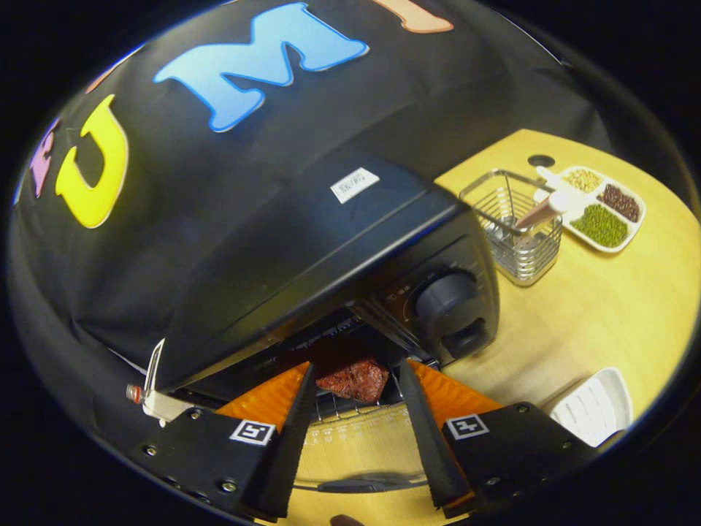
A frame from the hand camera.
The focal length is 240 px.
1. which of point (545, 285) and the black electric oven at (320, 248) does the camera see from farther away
point (545, 285)
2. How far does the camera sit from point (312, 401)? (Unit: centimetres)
11.1 centimetres
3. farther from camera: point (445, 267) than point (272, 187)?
nope
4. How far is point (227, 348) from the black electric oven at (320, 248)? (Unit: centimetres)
8.3 centimetres
